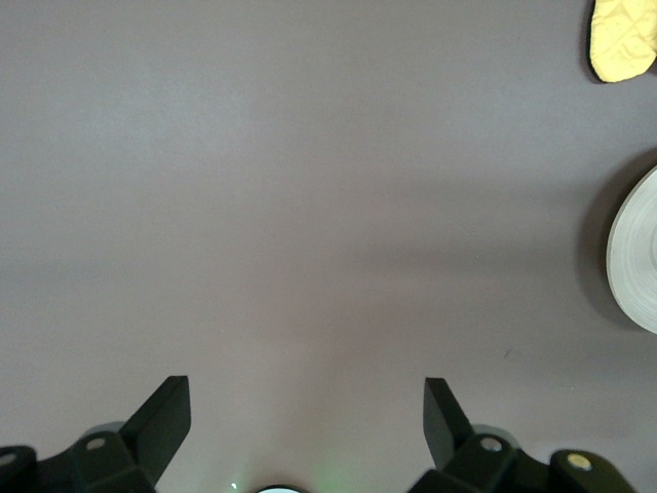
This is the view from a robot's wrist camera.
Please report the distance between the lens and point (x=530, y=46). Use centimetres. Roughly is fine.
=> Close to 53 cm.
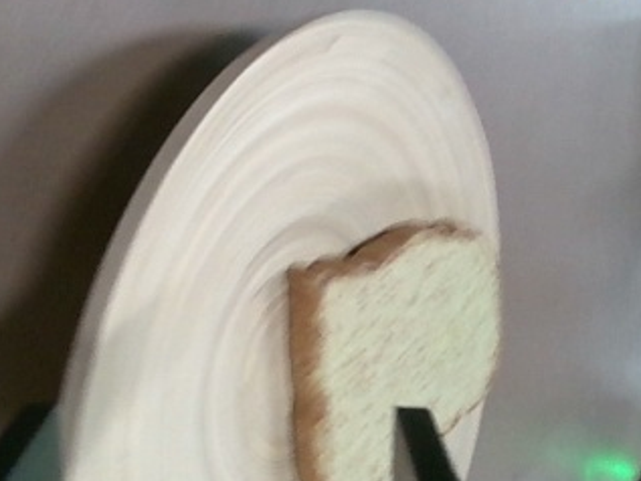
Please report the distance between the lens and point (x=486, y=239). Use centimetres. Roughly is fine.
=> Close to 43 cm.
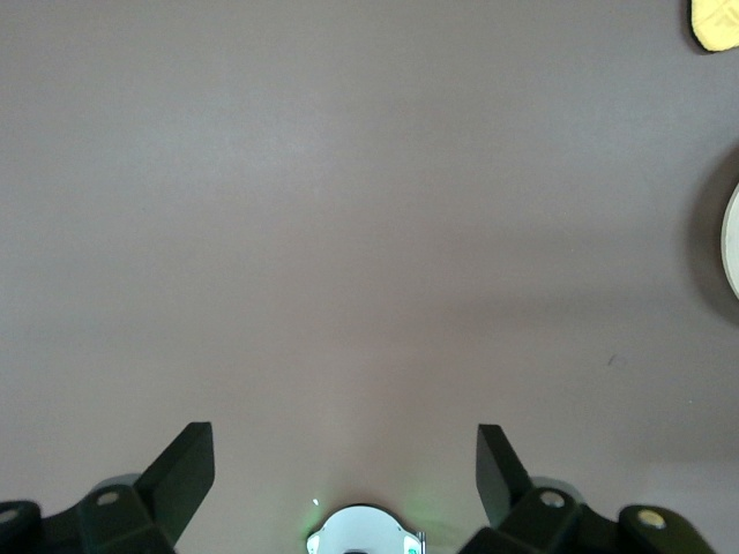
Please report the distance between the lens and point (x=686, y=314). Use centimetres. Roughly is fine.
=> Close to 64 cm.
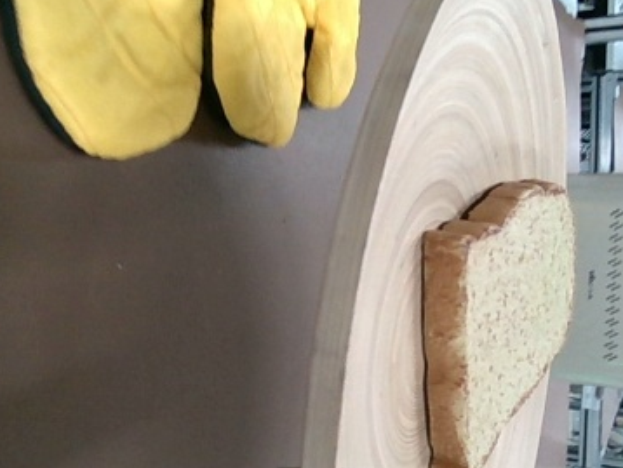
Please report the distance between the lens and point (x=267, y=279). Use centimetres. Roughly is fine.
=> Close to 39 cm.
